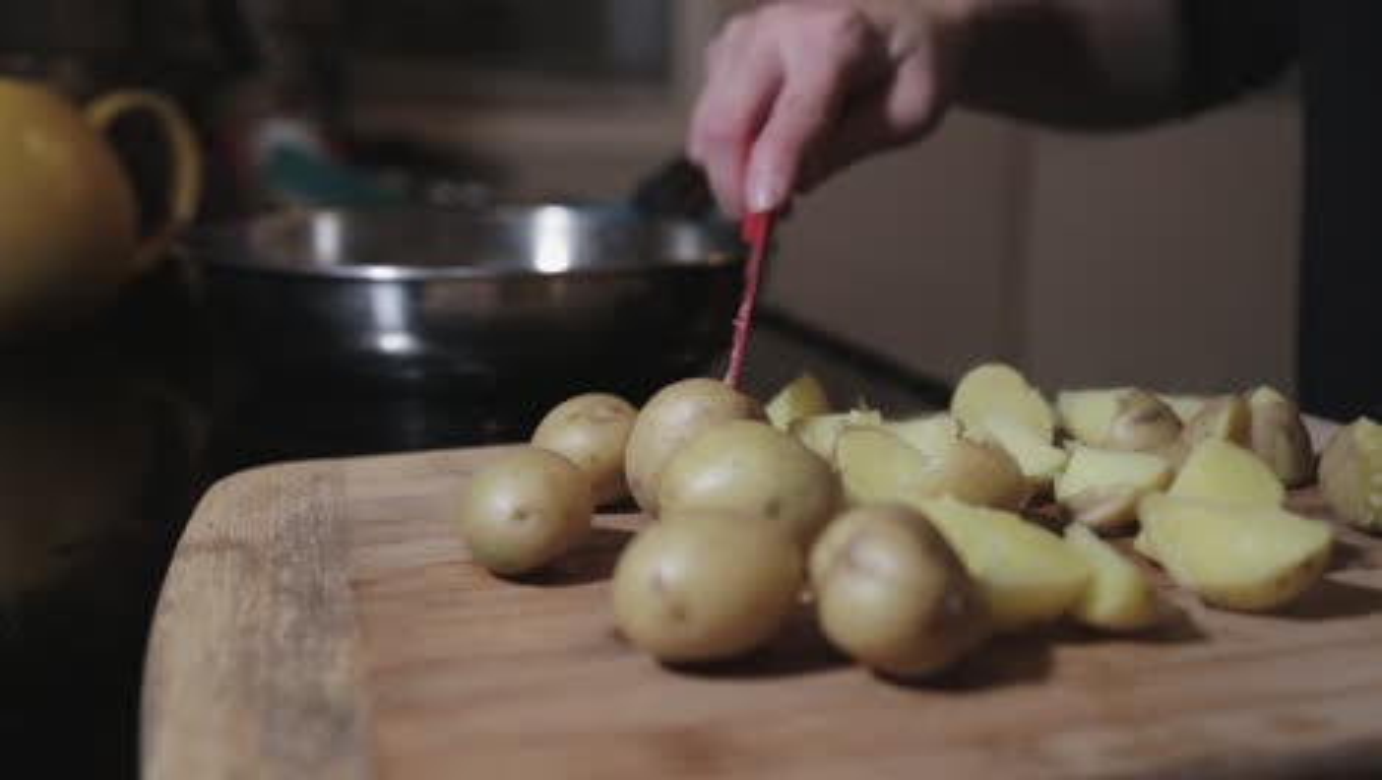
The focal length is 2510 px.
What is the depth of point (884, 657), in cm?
59.4
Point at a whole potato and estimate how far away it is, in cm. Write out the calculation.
Pixel: (707, 586)
Opposite edges: (615, 607), (801, 562)
Span in the image = √((801 - 615)² + (607 - 562)²) = 191 px
Real span ≈ 4.6 cm
Distance = focal length × real span / span in the image = 2510 × 4.6 / 191 = 60.5 cm
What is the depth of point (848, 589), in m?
0.598
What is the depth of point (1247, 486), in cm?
69.9
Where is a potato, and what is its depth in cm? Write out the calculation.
Pixel: (1235, 551)
Opposite edges: (1144, 530), (1324, 568)
Span in the image = √((1324 - 1144)² + (568 - 530)²) = 184 px
Real span ≈ 4.8 cm
Distance = focal length × real span / span in the image = 2510 × 4.8 / 184 = 65.5 cm
